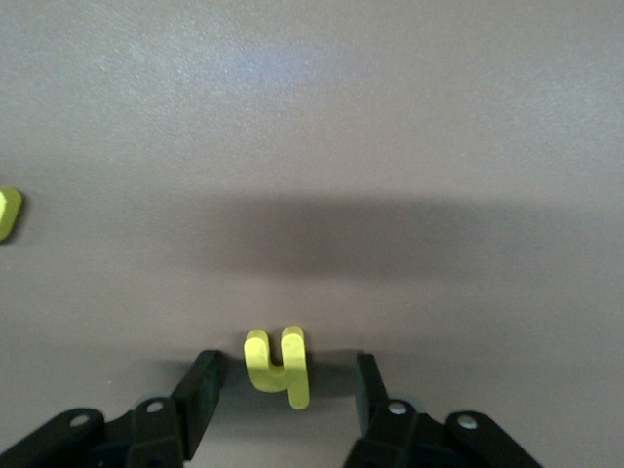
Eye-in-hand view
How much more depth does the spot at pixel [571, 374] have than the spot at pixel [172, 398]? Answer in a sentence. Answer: The distance from the camera to the spot at pixel [571, 374] exceeds that to the spot at pixel [172, 398] by 4.3 cm.
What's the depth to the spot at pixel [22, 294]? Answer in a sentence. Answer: The distance between the lens and the spot at pixel [22, 294] is 14.5 cm.
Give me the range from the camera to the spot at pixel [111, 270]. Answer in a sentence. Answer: The camera is separated from the spot at pixel [111, 270] by 14.5 cm.
